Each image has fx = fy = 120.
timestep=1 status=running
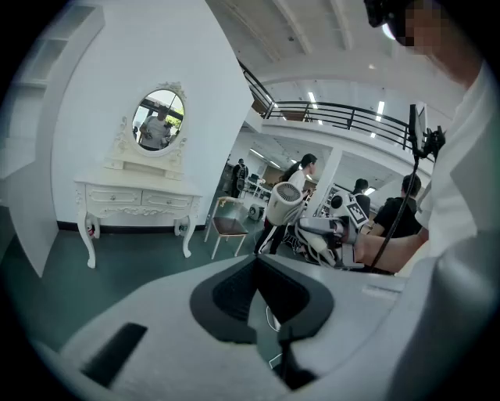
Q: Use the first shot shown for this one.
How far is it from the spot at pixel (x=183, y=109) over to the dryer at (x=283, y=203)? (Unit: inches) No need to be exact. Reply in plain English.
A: ~53 inches
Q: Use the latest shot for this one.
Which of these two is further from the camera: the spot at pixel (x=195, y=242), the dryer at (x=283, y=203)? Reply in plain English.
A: It's the spot at pixel (x=195, y=242).
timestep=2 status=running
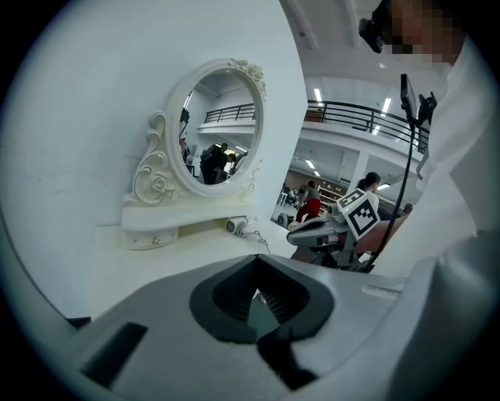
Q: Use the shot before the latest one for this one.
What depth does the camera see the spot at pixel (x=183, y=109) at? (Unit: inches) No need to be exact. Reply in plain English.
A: Close to 35 inches.
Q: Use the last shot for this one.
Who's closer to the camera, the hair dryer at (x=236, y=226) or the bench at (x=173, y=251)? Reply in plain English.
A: the bench
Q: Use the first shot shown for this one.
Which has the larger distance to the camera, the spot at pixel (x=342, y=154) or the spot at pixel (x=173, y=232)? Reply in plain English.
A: The spot at pixel (x=342, y=154).
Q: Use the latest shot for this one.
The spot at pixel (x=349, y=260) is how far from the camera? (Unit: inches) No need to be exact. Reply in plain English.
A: It's 8 inches away.
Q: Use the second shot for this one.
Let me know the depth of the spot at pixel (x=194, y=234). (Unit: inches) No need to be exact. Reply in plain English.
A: Roughly 19 inches.
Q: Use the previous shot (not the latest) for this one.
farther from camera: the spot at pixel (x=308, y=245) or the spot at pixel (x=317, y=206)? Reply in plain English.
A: the spot at pixel (x=317, y=206)
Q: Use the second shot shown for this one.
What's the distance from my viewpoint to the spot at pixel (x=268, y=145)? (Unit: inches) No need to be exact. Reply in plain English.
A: 31 inches, roughly.
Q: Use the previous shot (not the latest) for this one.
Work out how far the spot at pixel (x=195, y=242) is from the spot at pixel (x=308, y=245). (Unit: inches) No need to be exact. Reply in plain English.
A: I get 60 inches.
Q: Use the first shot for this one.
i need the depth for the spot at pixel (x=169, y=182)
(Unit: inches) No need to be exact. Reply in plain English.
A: Depth: 37 inches.
